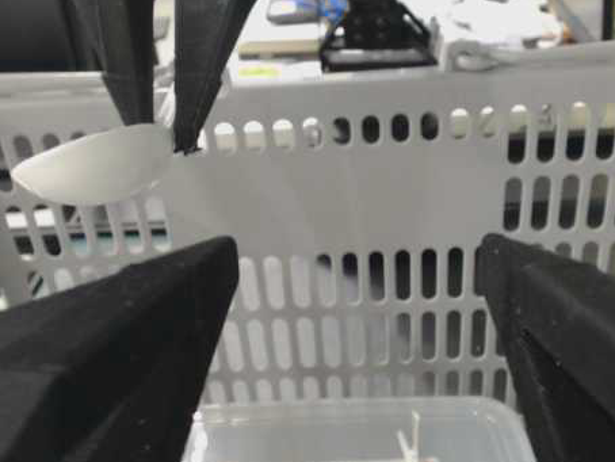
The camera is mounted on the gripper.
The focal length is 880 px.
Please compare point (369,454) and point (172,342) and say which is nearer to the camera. point (172,342)
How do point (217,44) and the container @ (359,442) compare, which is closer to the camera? point (217,44)
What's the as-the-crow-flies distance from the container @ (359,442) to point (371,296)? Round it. 8 centimetres
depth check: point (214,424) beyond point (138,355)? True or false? true
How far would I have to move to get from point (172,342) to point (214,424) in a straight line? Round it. 32 centimetres
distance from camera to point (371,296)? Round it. 38 centimetres
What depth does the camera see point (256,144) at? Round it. 36 centimetres
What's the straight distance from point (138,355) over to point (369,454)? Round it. 33 centimetres
